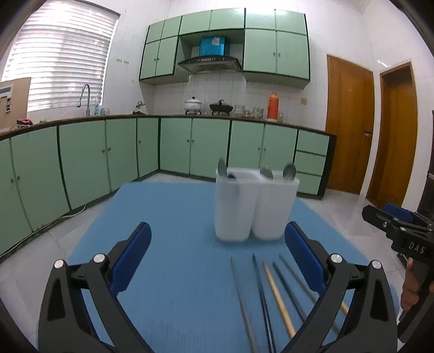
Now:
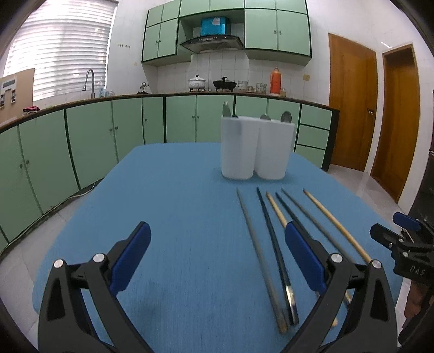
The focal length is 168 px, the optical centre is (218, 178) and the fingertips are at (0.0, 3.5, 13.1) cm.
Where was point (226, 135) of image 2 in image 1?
[222, 199]
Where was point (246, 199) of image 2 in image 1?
[241, 271]
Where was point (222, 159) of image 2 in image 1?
[216, 220]
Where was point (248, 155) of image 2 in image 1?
[245, 218]
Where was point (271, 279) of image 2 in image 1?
out of view
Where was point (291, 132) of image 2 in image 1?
[293, 191]
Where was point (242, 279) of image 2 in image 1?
out of view
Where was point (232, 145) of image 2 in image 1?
[228, 208]
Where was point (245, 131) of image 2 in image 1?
[242, 195]
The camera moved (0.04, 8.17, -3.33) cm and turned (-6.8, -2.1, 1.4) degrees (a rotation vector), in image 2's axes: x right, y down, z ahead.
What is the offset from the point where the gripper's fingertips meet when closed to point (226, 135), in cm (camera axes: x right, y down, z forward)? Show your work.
Match in image 1: (222, 199)
Lens distortion: small
Without the rotation = (222, 199) rotated by (6.8, 2.1, -1.4) degrees = (228, 179)
Shift in y = 179 − 135 = 44 px
Pixels from centre = 179 − 178 = 1 px
Depth = (focal length × move down − pixels from centre × move ahead) / shift = (168 × 8.17 − 1 × (-3.33)) / 44 = (1372.56 − (-3.33)) / 44 = 1375.89 / 44 = 31.3 cm
Right of the camera = (x − centre x) × depth / focal length = (226 − 218) × 31.3 / 168 = 1.5 cm
Down from the camera = (y − centre y) × depth / focal length = (135 − 178) × 31.3 / 168 = -8.0 cm
From the fingertips = (right, down, depth) − fingertips = (1.5, -8.0, 31.3) − (0.0, 3.5, 13.1) = (1.5, -11.5, 18.2) cm
If I closed now, would that point be between the fingertips? no
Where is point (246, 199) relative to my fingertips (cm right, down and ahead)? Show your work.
Match in image 1: (241, 271)
Lens distortion: too large to triangulate
Depth ≈ 27.6 cm
Right of the camera = (x − centre x) × depth / focal length = (246 − 218) × 27.6 / 168 = 4.6 cm
Down from the camera = (y − centre y) × depth / focal length = (199 − 178) × 27.6 / 168 = 3.5 cm
From the fingertips = (right, down, depth) − fingertips = (4.6, 3.5, 27.6) − (0.0, 3.5, 13.1) = (4.6, 0.0, 14.5) cm
If I closed now, would that point be between the fingertips? no
